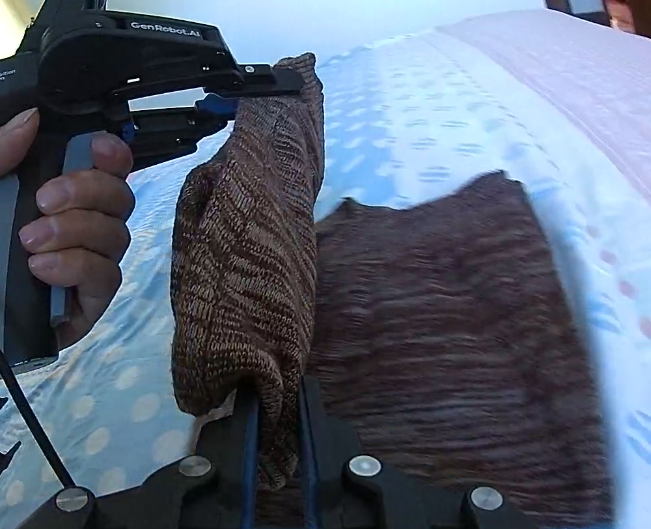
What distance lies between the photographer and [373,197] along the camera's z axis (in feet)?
1.233

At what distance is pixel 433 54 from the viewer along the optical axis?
73.9 centimetres

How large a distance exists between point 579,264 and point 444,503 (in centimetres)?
20.5

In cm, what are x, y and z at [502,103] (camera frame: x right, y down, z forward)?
(22.4, -19.8, 43.0)

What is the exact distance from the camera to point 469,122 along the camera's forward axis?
0.423 metres

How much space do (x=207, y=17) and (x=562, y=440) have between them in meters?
2.245

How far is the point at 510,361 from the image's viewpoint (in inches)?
7.43

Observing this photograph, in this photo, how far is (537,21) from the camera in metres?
0.730

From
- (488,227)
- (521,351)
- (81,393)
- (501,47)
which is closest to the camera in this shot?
(521,351)

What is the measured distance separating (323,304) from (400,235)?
83 mm

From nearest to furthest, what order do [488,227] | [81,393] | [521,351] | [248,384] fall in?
[248,384]
[521,351]
[488,227]
[81,393]

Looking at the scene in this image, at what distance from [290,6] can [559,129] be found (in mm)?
1880

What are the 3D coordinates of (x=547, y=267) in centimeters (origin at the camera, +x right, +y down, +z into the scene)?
(14.0, 0.0, 22.1)

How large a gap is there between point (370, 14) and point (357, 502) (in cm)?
218.8

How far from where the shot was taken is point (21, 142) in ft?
0.384

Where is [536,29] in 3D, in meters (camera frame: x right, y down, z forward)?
(0.482, -0.515, 0.675)

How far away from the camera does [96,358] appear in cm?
36.0

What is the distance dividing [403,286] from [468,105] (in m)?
0.328

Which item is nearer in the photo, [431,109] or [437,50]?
[431,109]

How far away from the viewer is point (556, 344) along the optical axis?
0.182 meters

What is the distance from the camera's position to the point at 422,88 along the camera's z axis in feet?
1.891

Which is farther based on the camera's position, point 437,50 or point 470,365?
point 437,50

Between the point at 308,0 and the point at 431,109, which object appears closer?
the point at 431,109
